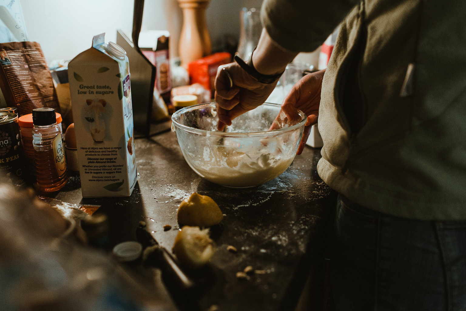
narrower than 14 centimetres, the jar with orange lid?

yes

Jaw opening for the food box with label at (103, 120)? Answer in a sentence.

The breadth of the food box with label at (103, 120) is about 8.5 centimetres.

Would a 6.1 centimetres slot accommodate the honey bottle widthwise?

yes

